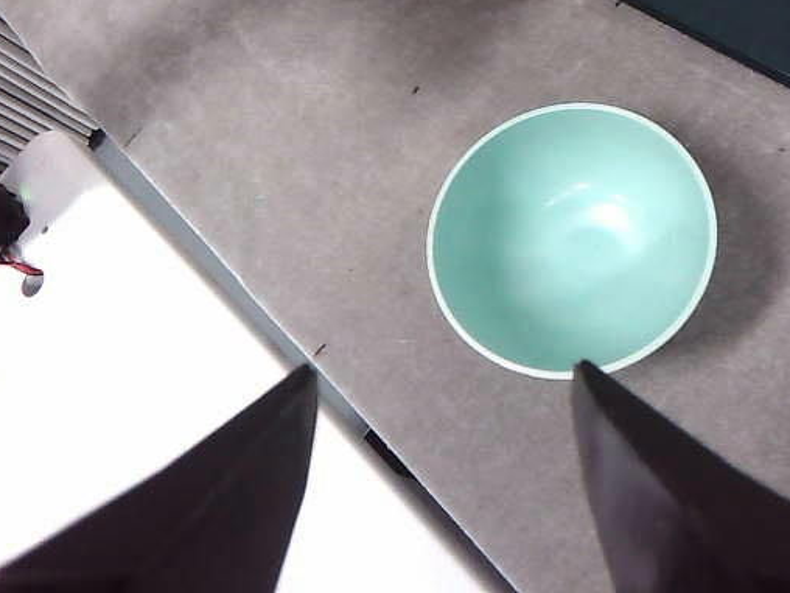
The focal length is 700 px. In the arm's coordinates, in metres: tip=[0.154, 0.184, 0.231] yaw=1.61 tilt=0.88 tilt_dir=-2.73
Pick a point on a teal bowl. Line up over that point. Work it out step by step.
Teal bowl: at (573, 238)
Where the gripper would land: (640, 479)
Offset right in the image ≈ -0.018 m
Offset up in the image ≈ 0.109 m
Image right, in the arm's axes = (cos(yaw), sin(yaw)) = (cos(1.61), sin(1.61)) = (-0.039, 0.999)
Image up, in the arm's axes = (-sin(yaw), cos(yaw)) = (-0.999, -0.039)
Move = offset right × image right + offset up × image up = -0.018 × (-0.039, 0.999) + 0.109 × (-0.999, -0.039) = (-0.108, -0.022) m
New position = tip + move = (0.154, 0.184) + (-0.108, -0.022) = (0.046, 0.162) m
Distance to move = √((-0.108)² + (-0.022)²) = 0.110 m
Already lined up (within 0.02 m)? 0.110 ≥ 0.02, so no
